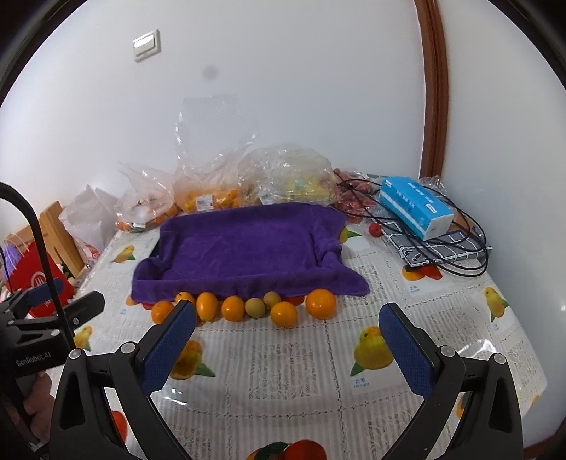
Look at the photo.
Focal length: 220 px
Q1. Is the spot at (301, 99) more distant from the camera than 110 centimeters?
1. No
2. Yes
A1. 1

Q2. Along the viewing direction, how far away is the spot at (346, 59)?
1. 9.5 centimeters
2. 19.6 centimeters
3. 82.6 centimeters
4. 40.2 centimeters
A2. 4

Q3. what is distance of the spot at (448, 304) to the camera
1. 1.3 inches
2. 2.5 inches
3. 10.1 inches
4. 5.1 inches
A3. 3

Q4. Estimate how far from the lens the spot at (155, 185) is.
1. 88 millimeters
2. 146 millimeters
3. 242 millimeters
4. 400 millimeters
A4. 4

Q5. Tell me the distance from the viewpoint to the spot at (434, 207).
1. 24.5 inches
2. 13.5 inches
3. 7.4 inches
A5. 2

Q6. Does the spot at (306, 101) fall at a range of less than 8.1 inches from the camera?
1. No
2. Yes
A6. 1

